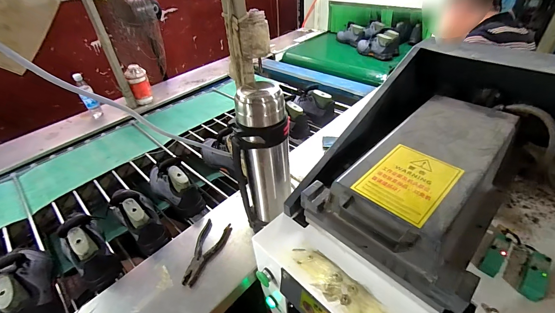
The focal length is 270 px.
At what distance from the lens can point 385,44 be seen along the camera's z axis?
1.821 metres

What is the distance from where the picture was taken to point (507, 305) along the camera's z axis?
0.448 meters

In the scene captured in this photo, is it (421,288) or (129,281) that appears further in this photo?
(129,281)

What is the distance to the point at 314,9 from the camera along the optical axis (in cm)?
253.5

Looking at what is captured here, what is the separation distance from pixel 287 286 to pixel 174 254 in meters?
0.352

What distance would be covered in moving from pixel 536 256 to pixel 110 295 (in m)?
0.905

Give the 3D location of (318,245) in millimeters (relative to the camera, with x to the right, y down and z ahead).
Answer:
(84, 180, 554)

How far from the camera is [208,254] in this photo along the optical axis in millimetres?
722

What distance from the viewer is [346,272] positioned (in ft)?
1.670

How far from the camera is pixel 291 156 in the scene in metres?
1.066

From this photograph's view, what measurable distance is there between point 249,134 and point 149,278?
46.2 centimetres

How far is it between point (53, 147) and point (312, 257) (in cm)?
135.9

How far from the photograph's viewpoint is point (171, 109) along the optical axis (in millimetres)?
1596

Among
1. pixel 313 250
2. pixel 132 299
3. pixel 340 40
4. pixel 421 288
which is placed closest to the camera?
pixel 421 288

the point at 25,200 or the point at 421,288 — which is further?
the point at 25,200

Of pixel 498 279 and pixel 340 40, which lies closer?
pixel 498 279

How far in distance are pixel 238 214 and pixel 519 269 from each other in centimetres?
64.3

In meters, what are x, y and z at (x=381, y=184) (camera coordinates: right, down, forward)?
(0.188, 0.049, 0.490)

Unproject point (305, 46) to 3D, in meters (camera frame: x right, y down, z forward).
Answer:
(0.247, -0.952, 2.370)

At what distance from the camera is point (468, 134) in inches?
23.34

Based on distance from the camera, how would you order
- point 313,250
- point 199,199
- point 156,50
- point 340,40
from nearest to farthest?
point 313,250
point 199,199
point 156,50
point 340,40

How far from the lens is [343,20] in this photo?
96.98 inches

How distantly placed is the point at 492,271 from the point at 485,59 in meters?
0.513
